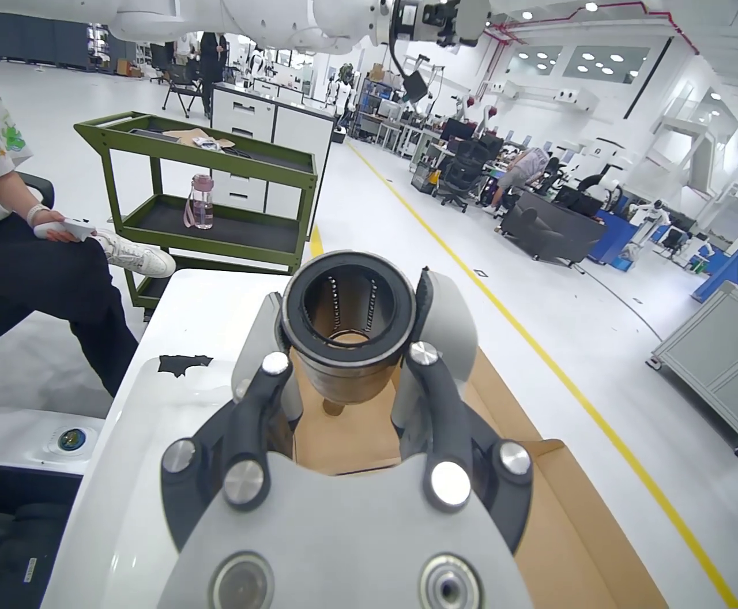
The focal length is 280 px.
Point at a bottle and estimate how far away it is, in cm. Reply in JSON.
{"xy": [200, 195], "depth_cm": 107.8}
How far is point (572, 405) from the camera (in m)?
1.38
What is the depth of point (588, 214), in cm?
277.1
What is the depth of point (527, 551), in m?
0.31
